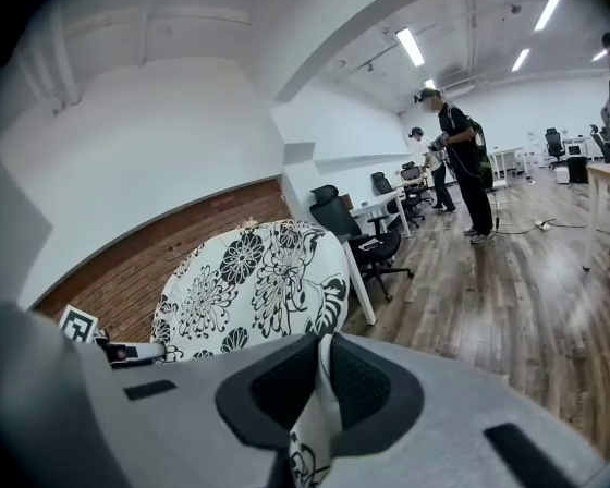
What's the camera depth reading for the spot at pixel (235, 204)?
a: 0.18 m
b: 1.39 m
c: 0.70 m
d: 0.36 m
b
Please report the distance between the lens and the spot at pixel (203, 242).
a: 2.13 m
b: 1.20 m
b
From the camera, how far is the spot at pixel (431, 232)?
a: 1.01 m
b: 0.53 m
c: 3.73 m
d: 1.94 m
d
